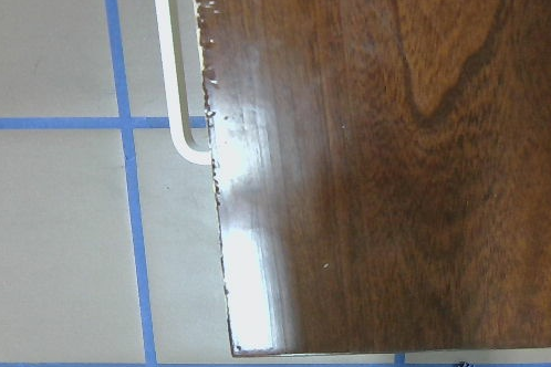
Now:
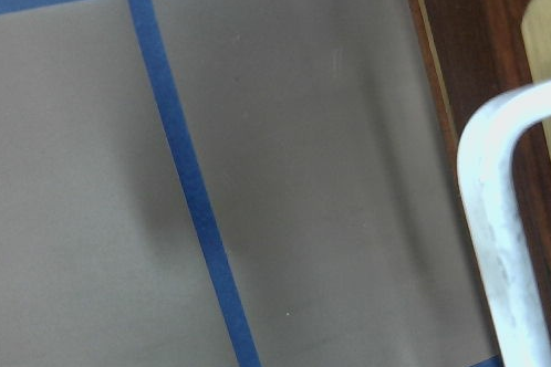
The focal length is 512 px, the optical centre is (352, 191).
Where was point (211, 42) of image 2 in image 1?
out of view
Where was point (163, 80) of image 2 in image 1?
out of view
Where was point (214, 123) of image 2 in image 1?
out of view
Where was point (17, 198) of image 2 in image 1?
out of view
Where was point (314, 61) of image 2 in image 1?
out of view
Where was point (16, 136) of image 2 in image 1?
out of view
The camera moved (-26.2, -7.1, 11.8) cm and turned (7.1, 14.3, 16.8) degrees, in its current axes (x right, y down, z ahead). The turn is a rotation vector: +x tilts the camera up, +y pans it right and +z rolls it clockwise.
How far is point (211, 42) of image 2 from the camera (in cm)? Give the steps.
In image 1: out of view, so can't triangulate
Depth by eye ≈ 24.4 cm
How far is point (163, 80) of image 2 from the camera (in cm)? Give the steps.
In image 1: out of view, so can't triangulate
Depth by eye ≈ 23.9 cm
